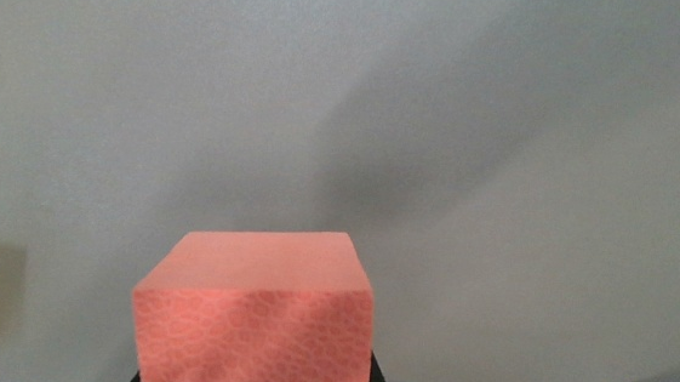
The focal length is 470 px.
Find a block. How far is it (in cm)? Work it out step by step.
Position in the image: (256, 320)
Endpoints: (137, 351), (370, 351)
Size in the image = 370 - 137 = 233 px
Actual size ≈ 5.7 cm
Distance from the camera = focal length · actual size / size in the image = 470 · 5.7 / 233 = 11.5 cm
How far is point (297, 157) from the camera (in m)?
0.259
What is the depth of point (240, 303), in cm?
11.1
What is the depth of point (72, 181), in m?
0.263
